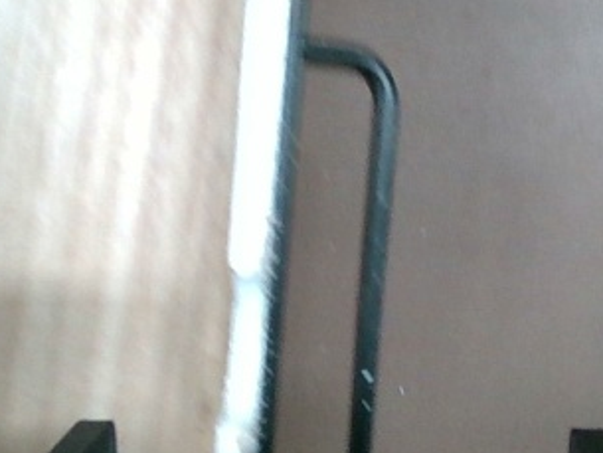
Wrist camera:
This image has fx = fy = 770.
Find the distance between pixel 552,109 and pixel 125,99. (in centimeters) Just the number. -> 22.2
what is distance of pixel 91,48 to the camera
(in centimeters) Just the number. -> 25.6
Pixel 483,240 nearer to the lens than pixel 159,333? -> no
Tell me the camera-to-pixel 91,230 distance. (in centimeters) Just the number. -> 26.0
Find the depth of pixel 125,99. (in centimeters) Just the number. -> 25.6
